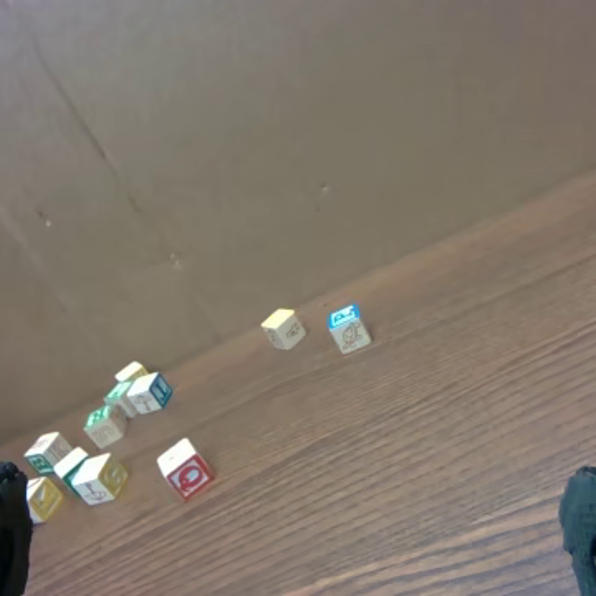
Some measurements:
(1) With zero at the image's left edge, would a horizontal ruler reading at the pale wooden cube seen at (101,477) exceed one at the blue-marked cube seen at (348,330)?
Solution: no
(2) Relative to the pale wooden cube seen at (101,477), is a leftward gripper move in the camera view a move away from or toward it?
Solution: toward
